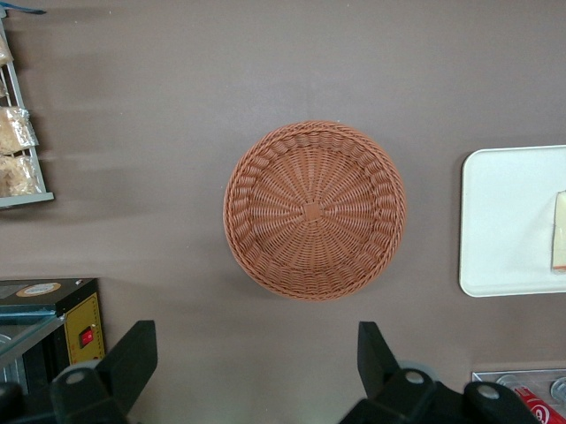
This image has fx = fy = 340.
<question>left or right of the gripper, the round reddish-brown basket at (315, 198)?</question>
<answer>Right</answer>
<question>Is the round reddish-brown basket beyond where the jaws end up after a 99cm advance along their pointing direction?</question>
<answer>No</answer>
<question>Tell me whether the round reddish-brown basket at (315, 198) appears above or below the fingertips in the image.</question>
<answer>Above</answer>
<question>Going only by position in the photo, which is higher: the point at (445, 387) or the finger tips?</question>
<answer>The finger tips</answer>
